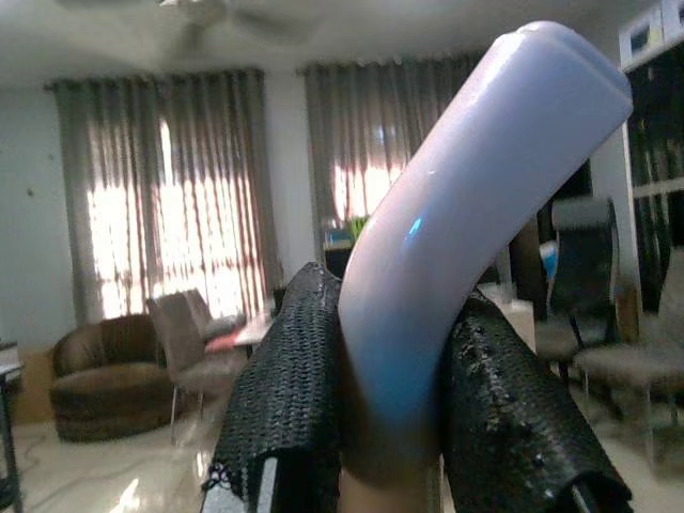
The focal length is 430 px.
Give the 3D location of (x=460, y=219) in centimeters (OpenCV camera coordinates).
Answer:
(1.9, -0.5, 6.9)

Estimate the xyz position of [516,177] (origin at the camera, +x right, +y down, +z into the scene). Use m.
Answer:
(0.029, -0.012, 0.070)

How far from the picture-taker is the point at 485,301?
0.268ft

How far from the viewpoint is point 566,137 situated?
0.070m

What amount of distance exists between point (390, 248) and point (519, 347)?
0.026 m

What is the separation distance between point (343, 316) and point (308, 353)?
1.1 cm

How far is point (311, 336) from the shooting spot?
6.9 cm

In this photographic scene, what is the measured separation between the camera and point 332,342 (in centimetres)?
7.0

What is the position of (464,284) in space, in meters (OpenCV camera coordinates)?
(0.020, 0.006, 0.071)

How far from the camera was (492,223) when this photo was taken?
0.071 meters

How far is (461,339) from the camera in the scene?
0.227ft

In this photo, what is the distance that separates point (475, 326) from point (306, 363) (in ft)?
0.094

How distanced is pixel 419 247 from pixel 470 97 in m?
0.028

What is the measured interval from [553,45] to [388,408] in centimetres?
6.5

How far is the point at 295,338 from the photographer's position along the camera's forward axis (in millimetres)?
68

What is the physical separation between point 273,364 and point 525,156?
0.051 m

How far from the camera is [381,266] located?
0.071m

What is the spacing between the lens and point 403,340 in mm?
69
